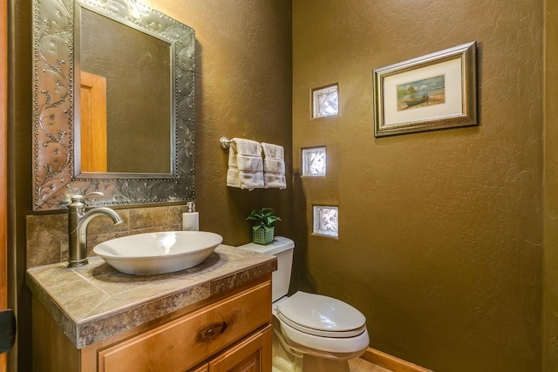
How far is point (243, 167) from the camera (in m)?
1.480
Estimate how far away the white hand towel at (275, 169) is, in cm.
164.9
